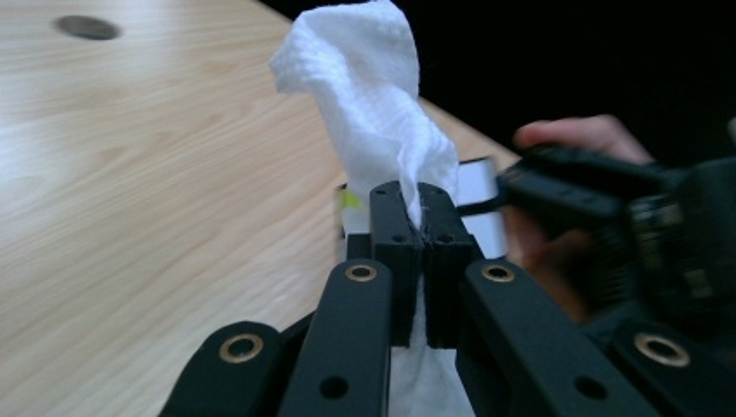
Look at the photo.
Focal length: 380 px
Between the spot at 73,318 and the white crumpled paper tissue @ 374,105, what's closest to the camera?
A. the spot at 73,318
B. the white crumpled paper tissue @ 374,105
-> B
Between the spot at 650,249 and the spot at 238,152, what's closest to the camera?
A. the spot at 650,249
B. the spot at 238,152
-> A
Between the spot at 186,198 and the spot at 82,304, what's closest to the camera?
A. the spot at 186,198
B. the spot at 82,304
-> B
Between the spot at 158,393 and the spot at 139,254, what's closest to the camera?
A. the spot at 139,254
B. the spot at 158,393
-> B
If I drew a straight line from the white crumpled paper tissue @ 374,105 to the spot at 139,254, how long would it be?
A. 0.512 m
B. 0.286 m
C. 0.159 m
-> C
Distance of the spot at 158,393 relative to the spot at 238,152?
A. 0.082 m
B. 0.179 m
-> B
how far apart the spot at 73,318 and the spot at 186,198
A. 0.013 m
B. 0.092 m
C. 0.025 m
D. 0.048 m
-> B
